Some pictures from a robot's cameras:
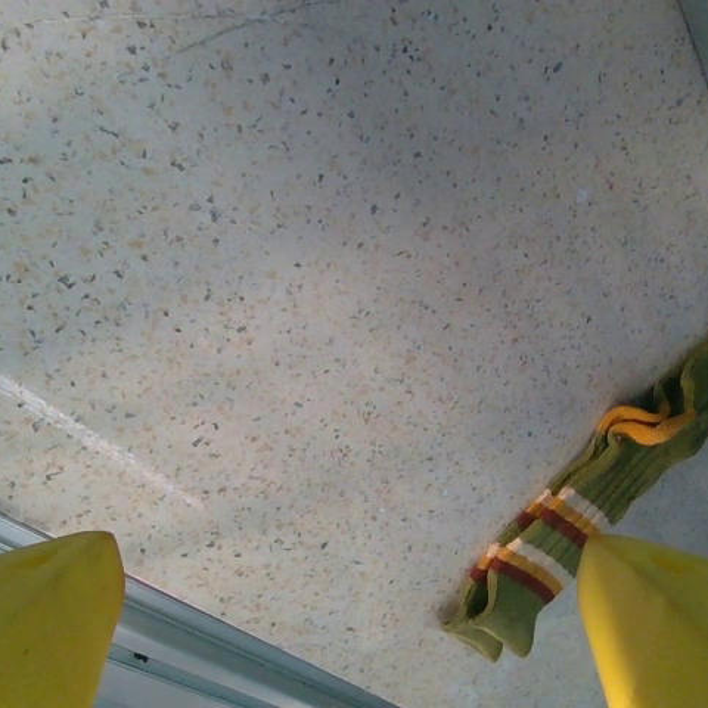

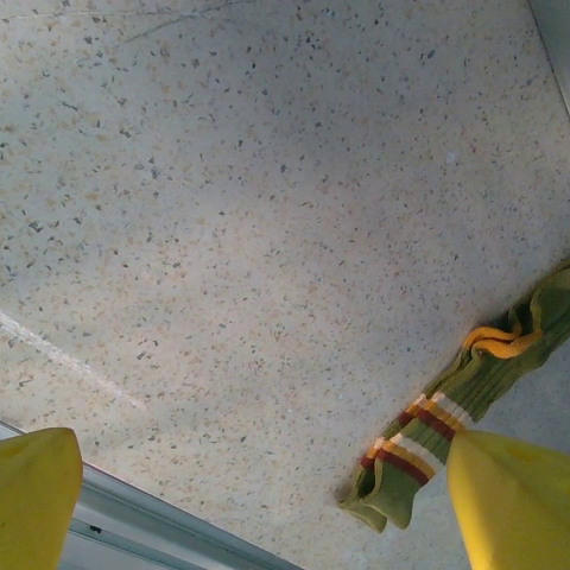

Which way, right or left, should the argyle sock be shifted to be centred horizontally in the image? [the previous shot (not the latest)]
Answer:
left
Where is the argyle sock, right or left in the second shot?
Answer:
right
